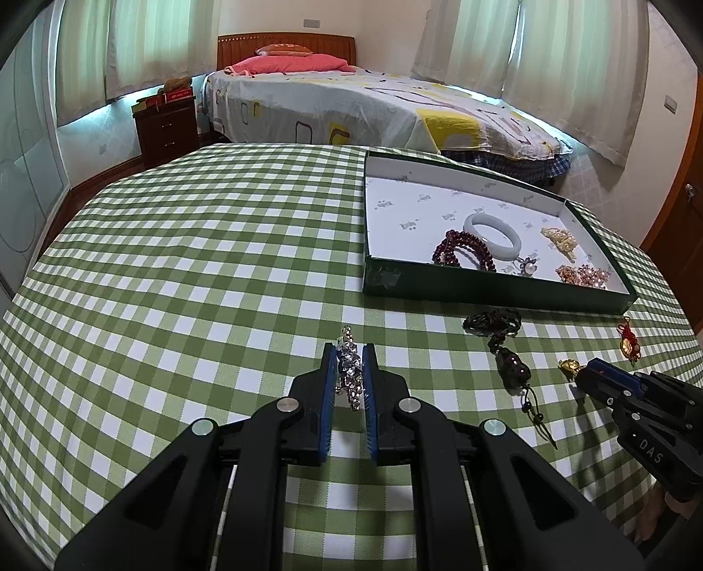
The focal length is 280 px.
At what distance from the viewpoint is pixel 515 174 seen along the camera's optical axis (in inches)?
32.79

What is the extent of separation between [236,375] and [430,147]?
51.0 centimetres

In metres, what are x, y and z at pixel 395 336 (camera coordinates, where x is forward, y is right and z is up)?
(0.176, 0.029, -0.033)

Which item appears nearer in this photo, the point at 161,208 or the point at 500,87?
the point at 161,208

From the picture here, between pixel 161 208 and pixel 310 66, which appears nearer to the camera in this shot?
pixel 161 208

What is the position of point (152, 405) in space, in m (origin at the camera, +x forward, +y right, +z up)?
(0.120, -0.119, -0.072)

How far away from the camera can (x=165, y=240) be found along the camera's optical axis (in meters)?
0.22

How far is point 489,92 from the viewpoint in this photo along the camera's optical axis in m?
1.31

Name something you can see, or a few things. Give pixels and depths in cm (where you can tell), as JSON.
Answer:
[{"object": "sparkling crystal bracelet", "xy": [350, 376]}, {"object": "table", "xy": [194, 264], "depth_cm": 20.3}]

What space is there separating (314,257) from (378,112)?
455mm

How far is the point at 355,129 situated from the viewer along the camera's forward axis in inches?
22.47

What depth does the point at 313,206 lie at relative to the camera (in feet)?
0.91

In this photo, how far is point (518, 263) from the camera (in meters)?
0.25

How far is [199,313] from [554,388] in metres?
0.26

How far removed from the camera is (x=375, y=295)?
19.9 cm

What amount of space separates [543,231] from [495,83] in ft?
5.60

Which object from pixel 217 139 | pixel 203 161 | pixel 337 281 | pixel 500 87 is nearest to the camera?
pixel 337 281

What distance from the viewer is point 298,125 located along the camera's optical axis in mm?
733
